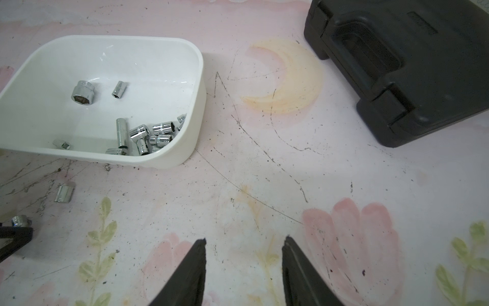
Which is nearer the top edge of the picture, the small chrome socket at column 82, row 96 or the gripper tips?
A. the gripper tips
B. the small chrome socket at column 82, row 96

B

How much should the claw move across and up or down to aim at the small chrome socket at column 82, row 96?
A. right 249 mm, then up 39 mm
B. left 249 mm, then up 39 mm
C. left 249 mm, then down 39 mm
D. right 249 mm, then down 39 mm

B

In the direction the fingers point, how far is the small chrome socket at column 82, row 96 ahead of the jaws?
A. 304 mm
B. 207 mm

B

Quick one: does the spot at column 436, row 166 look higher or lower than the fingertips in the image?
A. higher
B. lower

A

